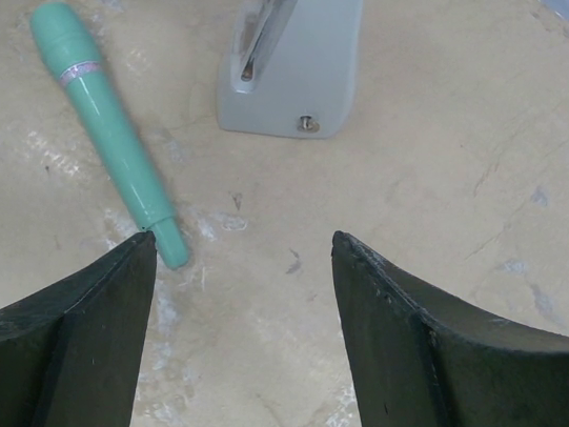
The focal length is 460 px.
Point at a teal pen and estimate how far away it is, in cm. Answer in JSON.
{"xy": [63, 39], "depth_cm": 35.7}
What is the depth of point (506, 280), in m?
0.387
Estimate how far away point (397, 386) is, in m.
0.090
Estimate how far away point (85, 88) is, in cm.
35.6
